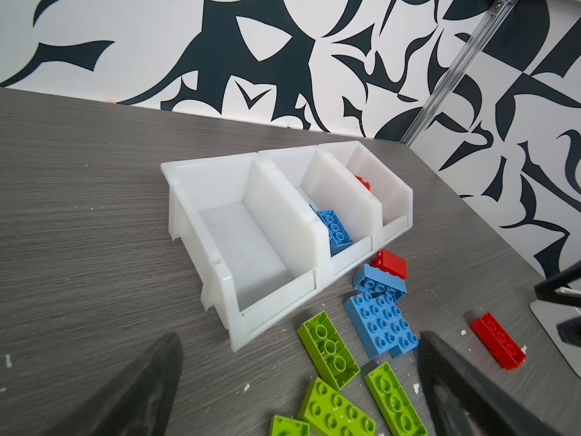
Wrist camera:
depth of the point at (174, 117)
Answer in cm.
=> 47.0 centimeters
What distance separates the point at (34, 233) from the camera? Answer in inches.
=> 9.9 inches
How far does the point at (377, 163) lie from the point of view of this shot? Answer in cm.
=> 45.0 centimeters
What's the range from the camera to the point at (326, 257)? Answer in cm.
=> 28.6 centimeters
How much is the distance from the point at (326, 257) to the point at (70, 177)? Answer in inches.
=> 13.0 inches
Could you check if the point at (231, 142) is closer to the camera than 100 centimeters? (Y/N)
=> Y
